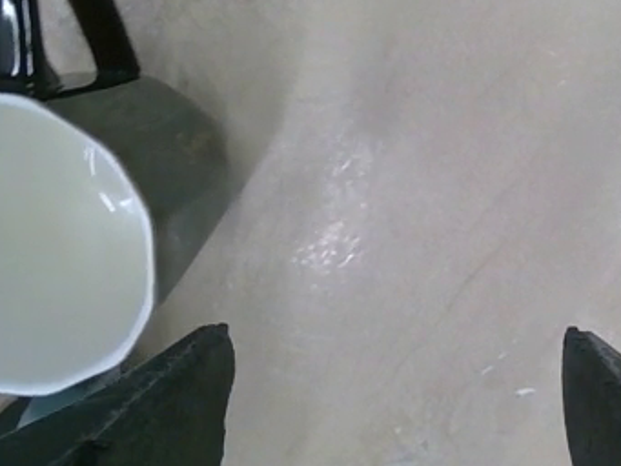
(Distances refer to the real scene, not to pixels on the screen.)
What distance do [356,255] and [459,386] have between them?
0.240 ft

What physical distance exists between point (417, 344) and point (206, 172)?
12.1cm

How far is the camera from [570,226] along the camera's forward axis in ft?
0.99

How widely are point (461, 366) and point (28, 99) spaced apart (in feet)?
0.66

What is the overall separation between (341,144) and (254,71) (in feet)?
0.14

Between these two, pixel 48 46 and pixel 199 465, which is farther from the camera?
pixel 48 46

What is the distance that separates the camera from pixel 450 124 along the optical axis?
0.30 metres

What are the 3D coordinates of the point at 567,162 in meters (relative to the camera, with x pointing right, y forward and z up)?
(0.100, 0.293, 0.027)

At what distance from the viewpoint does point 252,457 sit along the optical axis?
36.0 centimetres

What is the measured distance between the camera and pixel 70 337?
0.735ft

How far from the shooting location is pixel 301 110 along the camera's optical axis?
30.5 cm

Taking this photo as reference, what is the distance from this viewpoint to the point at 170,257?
229mm

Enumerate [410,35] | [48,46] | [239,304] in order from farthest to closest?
[239,304] > [48,46] > [410,35]

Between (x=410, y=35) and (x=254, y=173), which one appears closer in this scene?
(x=410, y=35)

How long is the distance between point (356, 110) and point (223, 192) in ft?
0.20

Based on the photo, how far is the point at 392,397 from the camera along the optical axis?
0.34 metres

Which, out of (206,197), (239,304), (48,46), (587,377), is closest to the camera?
(587,377)

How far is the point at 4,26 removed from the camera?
211 millimetres

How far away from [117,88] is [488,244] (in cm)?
15.0

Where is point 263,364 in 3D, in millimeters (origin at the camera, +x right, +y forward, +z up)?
(-19, 344, -56)

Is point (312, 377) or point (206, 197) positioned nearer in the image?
point (206, 197)

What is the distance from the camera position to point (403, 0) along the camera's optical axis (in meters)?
0.28

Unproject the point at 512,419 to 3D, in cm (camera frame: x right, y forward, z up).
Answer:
(8.8, 33.2, -8.1)
